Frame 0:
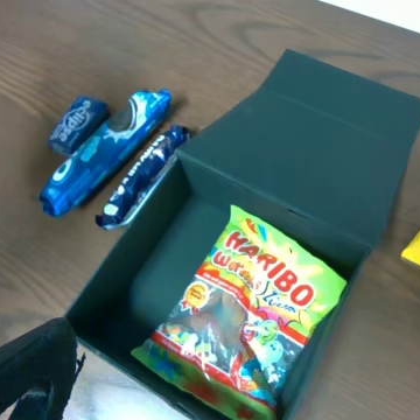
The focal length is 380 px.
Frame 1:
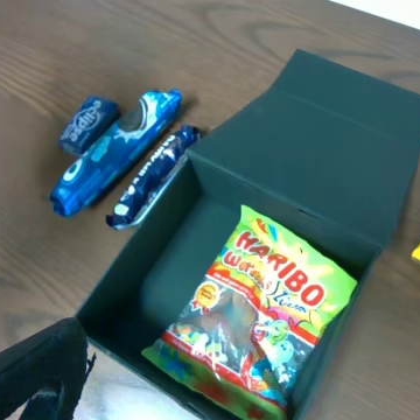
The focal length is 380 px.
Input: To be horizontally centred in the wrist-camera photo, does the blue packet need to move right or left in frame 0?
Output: right
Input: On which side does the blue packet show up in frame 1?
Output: left
